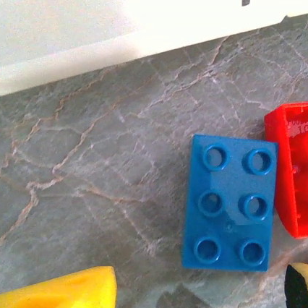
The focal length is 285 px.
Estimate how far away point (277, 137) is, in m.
0.105
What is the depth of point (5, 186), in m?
0.113
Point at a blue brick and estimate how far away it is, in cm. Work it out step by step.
Position in the image: (231, 205)
Opposite edges: (224, 269), (236, 138)
Size in the image = sqrt((236 - 224)**2 + (269 - 138)**2) = 132 px
Actual size ~ 4.7 cm
Distance from the camera = focal length * actual size / size in the image = 285 * 4.7 / 132 = 10.1 cm
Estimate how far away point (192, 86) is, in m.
0.120
